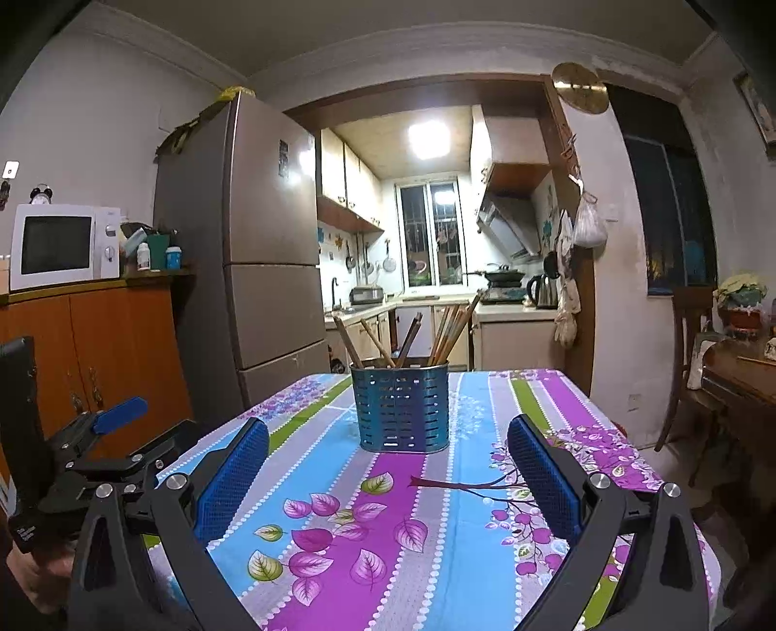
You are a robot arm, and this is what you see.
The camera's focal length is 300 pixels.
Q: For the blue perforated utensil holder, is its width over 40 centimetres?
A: No.
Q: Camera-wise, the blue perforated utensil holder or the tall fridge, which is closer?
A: The blue perforated utensil holder.
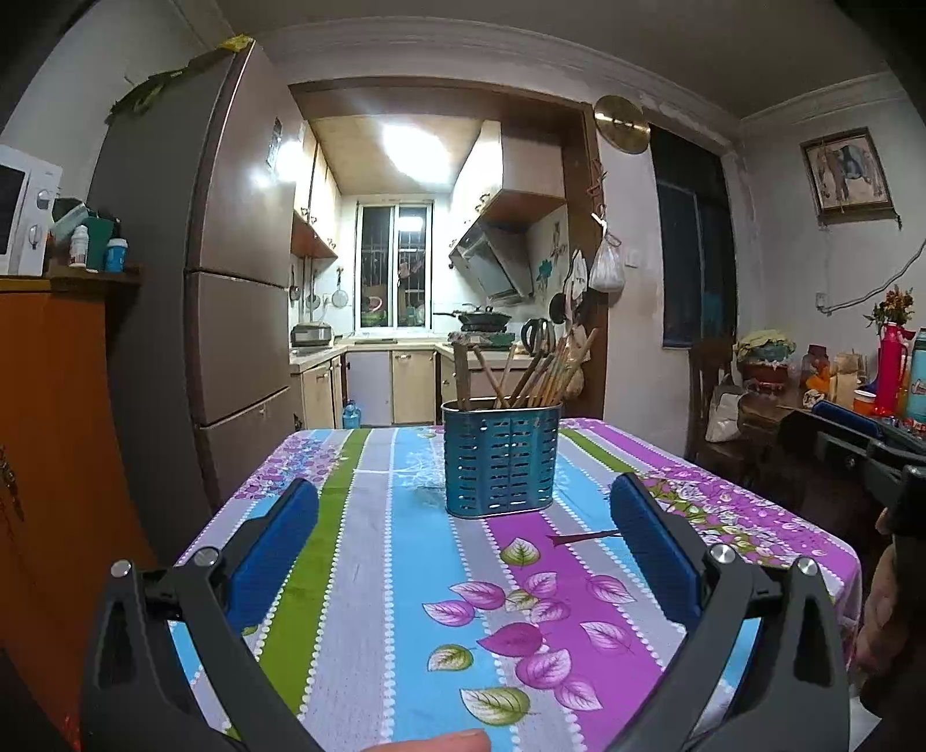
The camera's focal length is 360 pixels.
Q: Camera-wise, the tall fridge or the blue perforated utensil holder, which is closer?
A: The blue perforated utensil holder.
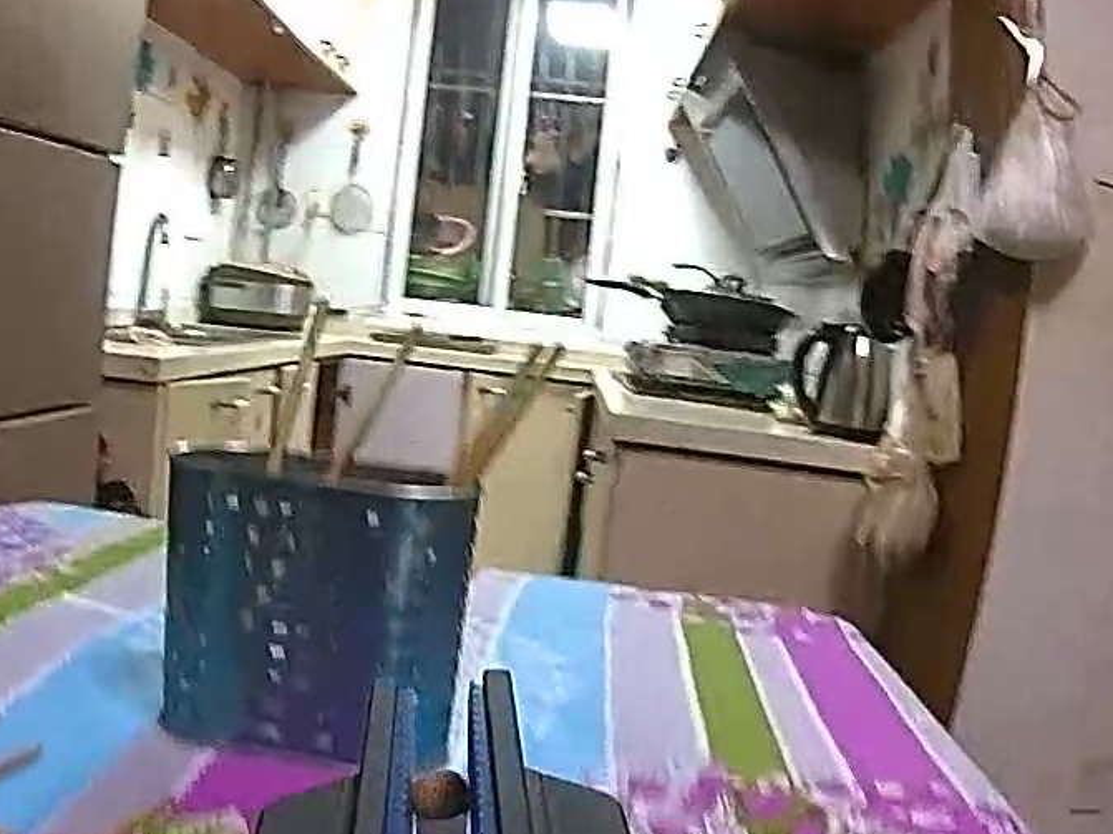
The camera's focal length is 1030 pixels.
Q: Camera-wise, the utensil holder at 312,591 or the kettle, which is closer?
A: The utensil holder.
